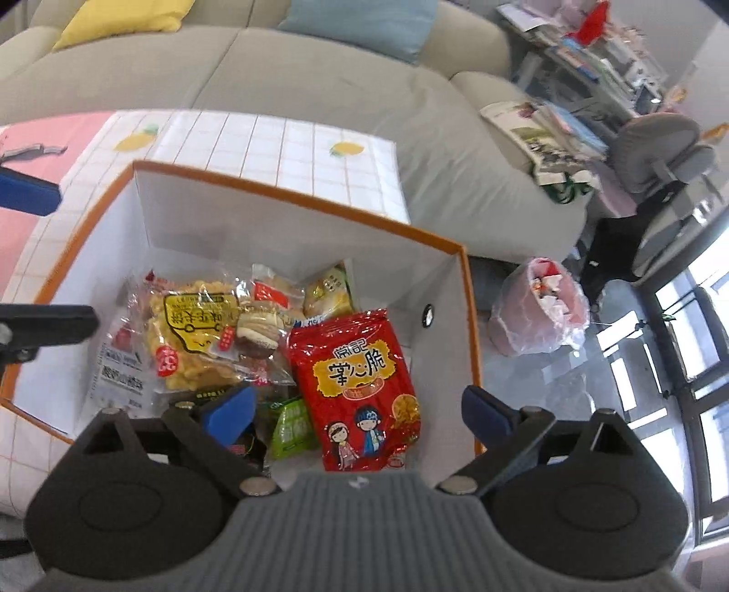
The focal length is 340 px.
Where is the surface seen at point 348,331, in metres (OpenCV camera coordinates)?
(-0.009, 0.018, 0.256)

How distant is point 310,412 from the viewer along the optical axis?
0.760ft

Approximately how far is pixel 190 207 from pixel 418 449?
0.275 metres

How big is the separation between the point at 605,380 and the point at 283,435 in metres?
1.728

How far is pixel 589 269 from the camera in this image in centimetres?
97.8

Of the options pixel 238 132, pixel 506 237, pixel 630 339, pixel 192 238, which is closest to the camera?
pixel 192 238

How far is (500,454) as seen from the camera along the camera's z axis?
0.066 meters

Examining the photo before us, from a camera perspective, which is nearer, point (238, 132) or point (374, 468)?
point (374, 468)

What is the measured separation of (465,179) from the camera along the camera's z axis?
0.678m

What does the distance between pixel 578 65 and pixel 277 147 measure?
1.010 meters

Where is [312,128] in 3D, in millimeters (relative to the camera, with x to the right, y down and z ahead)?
(-79, -298, 508)

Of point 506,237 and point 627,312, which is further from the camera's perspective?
point 627,312

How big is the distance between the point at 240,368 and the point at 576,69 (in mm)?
1235

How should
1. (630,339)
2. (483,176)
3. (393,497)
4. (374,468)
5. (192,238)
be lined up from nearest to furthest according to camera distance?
(393,497) < (374,468) < (192,238) < (483,176) < (630,339)

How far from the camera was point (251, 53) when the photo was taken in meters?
0.618

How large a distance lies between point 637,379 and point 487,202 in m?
1.519

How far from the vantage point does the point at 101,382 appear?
0.648ft

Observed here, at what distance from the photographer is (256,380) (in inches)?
8.60

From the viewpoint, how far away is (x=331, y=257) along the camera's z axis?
30.2 centimetres

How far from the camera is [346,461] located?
225 mm

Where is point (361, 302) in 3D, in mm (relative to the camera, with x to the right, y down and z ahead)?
(2, -5, 348)

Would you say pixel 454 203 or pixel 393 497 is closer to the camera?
pixel 393 497

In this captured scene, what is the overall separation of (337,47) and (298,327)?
897 millimetres
